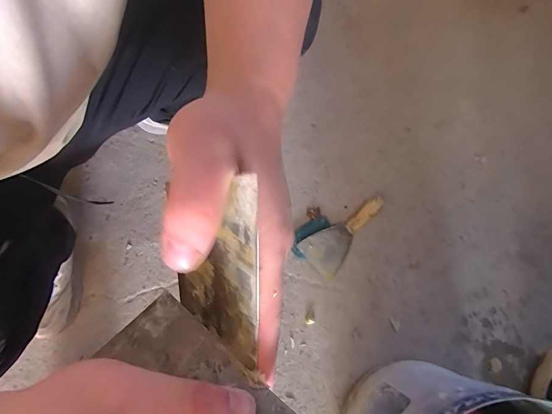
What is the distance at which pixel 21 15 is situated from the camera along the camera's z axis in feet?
0.636

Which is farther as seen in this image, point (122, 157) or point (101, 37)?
point (122, 157)

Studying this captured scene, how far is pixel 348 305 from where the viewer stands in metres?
0.659

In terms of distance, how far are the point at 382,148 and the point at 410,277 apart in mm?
290

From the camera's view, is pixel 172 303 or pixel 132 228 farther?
pixel 132 228

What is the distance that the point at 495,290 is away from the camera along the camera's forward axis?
665mm

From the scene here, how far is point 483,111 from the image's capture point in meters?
0.773

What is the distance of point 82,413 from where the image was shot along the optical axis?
141 mm

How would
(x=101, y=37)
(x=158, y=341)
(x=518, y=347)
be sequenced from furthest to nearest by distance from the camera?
(x=518, y=347), (x=101, y=37), (x=158, y=341)

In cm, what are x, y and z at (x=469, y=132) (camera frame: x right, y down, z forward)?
(44.6, -17.0, 76.5)

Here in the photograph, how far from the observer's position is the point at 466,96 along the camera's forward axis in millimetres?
781

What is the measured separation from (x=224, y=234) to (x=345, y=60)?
789 mm

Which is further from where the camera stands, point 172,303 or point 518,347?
point 518,347

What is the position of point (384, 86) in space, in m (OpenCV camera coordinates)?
(0.260, -0.288, 0.799)

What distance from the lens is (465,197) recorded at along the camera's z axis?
72.0cm

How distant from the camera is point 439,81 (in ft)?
2.600

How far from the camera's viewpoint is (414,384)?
445 millimetres

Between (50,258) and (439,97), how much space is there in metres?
0.848

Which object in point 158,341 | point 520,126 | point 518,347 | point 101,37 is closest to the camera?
point 158,341

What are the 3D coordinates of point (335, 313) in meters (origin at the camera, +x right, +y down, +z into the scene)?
(0.117, 0.208, 0.654)

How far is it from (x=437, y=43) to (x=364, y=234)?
50.1cm

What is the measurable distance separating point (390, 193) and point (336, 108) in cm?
23.9

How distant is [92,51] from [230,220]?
0.214 m
